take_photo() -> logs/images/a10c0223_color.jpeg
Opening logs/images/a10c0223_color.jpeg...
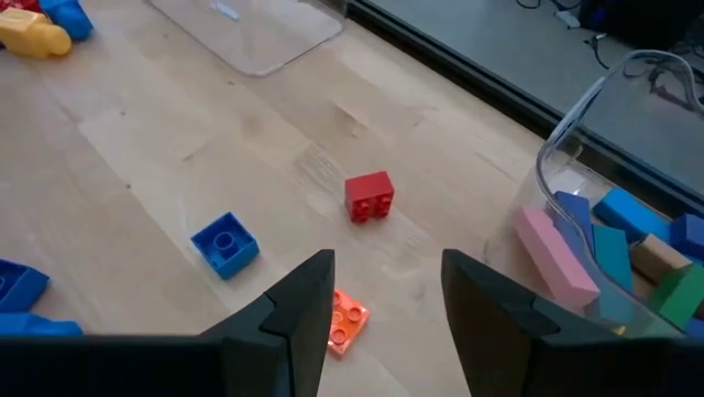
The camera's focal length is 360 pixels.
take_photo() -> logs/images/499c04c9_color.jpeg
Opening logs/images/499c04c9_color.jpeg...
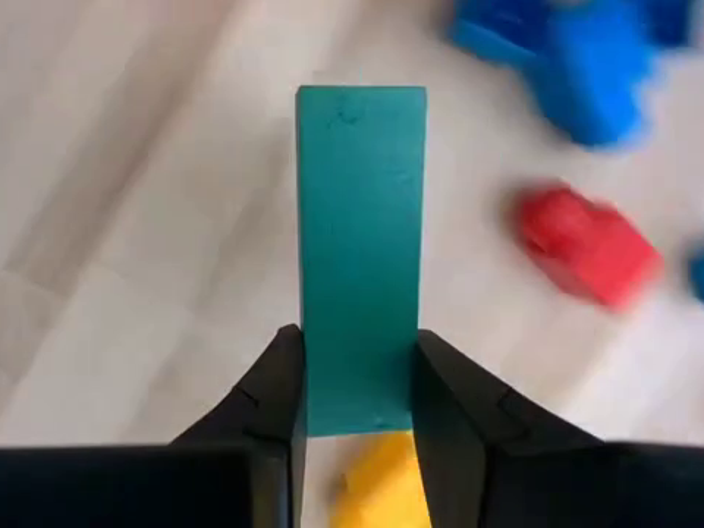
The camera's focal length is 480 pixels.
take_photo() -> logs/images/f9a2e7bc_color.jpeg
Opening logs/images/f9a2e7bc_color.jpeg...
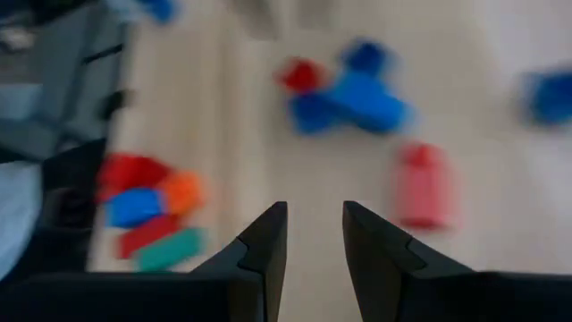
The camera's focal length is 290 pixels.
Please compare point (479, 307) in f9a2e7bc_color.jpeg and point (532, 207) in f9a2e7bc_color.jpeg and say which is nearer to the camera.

point (479, 307) in f9a2e7bc_color.jpeg

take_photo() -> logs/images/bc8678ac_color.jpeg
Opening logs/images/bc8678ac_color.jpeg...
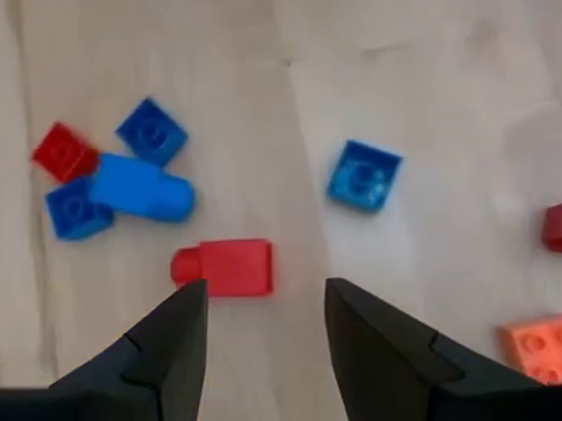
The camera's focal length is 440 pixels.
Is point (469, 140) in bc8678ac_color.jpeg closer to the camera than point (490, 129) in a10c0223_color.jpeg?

Yep

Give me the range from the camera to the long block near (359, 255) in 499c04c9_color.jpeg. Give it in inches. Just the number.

3.5

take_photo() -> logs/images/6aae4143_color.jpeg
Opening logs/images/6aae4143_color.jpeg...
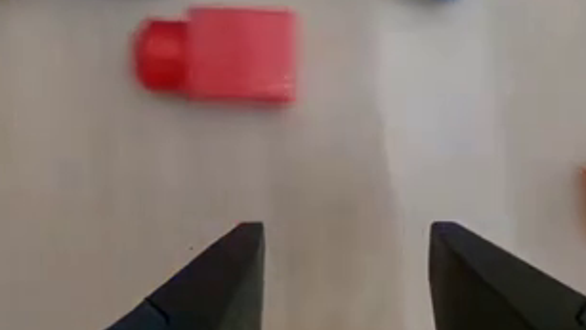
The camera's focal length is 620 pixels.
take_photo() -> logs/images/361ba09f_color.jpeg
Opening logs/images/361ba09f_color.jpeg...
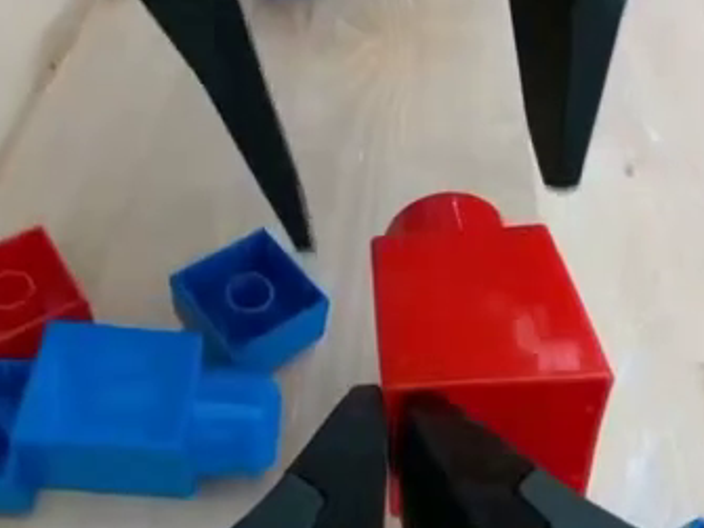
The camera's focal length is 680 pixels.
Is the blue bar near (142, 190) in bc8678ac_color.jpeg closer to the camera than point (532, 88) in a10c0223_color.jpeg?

Yep

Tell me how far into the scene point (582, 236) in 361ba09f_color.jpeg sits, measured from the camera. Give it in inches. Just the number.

9.5

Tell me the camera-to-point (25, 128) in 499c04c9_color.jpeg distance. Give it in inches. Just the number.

6.6

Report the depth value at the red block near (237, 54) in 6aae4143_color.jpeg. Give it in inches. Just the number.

8.3

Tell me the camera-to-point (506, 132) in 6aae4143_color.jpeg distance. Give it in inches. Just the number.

9.7

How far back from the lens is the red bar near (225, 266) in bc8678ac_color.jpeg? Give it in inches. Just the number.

9.4

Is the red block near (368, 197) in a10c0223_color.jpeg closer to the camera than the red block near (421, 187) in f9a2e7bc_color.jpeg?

Nope

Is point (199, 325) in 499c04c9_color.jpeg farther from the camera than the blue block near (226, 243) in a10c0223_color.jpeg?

Nope

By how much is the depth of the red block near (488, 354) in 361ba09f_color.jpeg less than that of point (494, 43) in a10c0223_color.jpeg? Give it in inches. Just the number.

67.8

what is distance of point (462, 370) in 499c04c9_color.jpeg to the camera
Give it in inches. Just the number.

3.3

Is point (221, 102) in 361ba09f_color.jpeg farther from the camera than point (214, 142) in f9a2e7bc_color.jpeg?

Nope

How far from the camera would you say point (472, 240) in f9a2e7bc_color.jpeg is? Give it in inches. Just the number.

7.6

